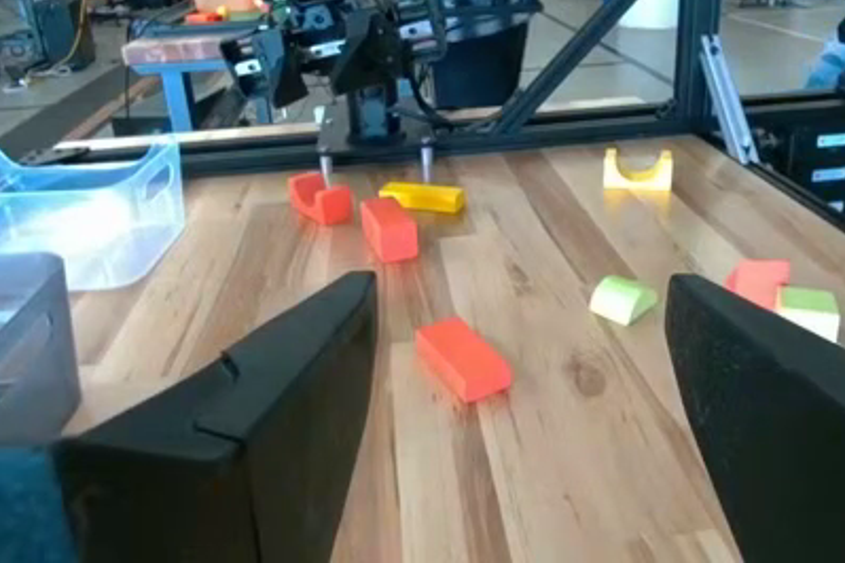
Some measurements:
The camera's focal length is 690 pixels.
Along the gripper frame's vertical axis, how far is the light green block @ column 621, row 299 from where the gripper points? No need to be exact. Move 6 in down.
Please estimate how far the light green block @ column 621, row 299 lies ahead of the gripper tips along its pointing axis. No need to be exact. 11 in along the approach axis.
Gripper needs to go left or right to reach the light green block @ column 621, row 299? Looks like right.
